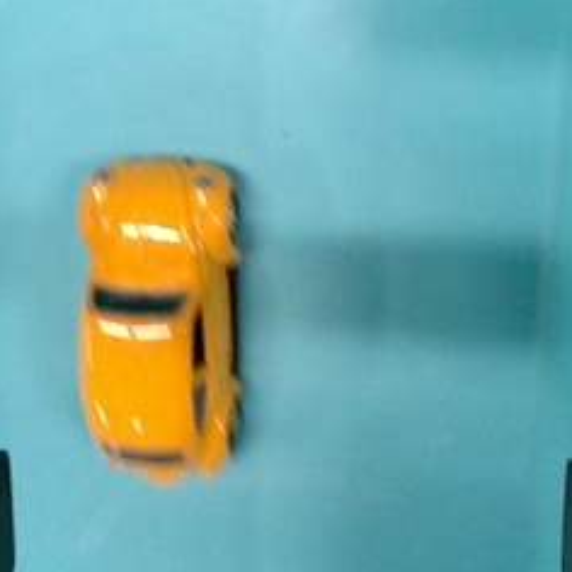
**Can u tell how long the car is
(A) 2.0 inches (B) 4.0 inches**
(B) 4.0 inches

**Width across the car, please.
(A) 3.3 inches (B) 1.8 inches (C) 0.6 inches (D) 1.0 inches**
(B) 1.8 inches

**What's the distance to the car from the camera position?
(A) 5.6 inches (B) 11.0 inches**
(B) 11.0 inches

